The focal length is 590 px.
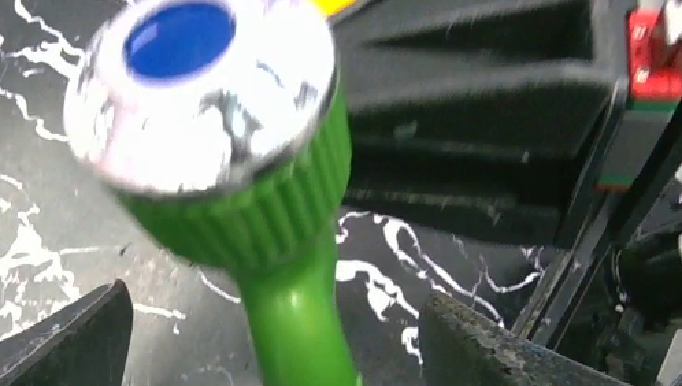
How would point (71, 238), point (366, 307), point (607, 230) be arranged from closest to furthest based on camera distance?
point (607, 230), point (71, 238), point (366, 307)

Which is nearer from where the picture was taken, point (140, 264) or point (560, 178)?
point (560, 178)

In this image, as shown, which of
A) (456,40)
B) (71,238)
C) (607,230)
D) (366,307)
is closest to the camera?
(456,40)

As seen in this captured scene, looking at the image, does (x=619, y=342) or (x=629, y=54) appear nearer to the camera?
(x=629, y=54)

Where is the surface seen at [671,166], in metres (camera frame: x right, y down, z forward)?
(0.063, -0.005, 0.120)

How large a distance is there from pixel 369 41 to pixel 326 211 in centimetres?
5.3

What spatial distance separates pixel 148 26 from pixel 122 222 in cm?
24.8

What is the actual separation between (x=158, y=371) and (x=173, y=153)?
241mm

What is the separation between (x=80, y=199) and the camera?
305 mm

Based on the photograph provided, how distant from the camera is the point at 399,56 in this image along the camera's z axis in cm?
12.8

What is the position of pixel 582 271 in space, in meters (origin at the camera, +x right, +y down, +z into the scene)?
(0.159, 0.053, 0.406)

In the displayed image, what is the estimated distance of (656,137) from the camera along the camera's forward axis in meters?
0.114

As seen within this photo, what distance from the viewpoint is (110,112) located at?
7.6cm

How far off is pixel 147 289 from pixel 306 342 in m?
0.216

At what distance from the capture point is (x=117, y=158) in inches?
2.98

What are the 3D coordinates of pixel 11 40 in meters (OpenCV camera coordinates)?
(-0.189, -0.088, 0.326)

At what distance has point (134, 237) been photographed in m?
0.308

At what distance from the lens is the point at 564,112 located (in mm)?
112

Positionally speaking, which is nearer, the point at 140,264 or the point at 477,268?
the point at 140,264

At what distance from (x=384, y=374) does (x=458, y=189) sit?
215mm

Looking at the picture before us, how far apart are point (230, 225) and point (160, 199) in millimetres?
11

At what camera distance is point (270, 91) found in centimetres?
7.8

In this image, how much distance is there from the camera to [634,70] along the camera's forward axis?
0.109 meters
